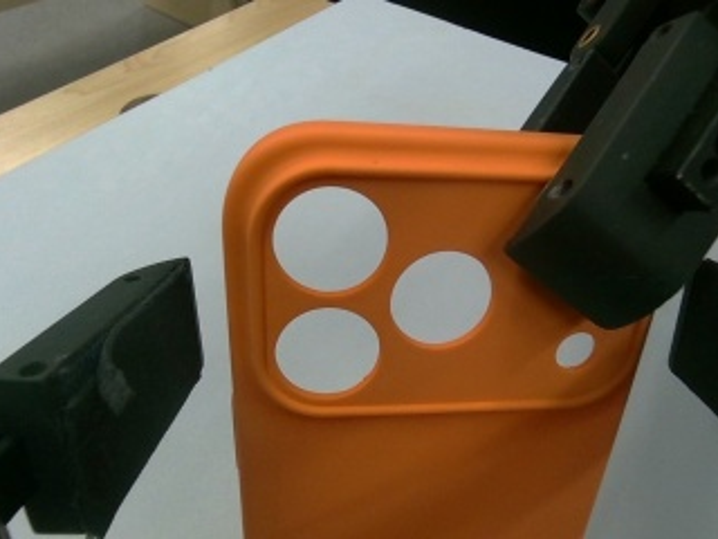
depth at point (x=335, y=468) = 0.089 meters.
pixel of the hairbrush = No hairbrush in this image.
case pixel = (x=413, y=448)
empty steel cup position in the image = Not visible.
depth reading for point (x=591, y=470) = 0.095 meters.
